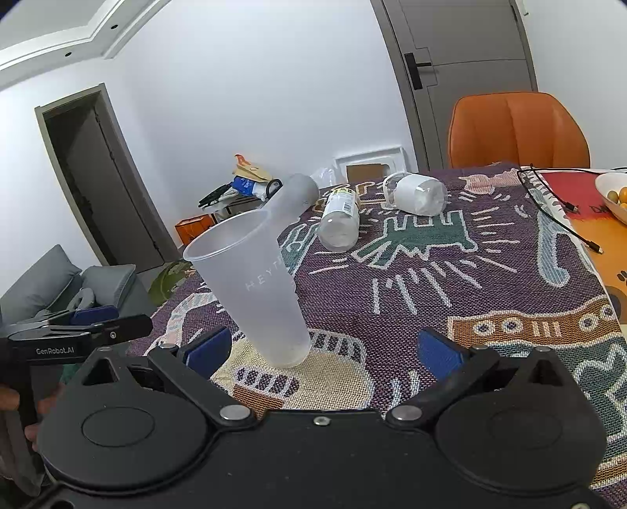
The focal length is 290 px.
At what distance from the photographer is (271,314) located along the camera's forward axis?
0.247 metres

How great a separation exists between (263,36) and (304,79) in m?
0.415

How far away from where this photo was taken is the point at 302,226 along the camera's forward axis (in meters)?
0.562

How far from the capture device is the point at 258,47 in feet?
4.709

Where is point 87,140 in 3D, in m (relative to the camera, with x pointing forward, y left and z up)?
(1.871, 2.125, 1.142)

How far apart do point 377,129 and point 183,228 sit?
1728 mm

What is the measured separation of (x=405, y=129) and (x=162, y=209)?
6.816ft

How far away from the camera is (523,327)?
0.222 meters

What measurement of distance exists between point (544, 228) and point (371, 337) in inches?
11.46

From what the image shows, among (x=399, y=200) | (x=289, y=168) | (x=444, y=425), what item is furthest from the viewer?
(x=289, y=168)

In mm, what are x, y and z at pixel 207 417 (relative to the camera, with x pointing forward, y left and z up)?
(56, 25, -34)

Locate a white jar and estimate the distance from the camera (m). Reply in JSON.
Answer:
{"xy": [417, 193], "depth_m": 0.435}

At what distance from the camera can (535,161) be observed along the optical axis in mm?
633

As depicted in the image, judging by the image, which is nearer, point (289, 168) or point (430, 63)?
point (430, 63)

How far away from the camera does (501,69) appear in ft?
3.615

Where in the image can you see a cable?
(541, 209)

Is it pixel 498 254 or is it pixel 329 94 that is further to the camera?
pixel 329 94

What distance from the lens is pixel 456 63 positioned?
1186 millimetres

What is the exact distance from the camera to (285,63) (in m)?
1.471
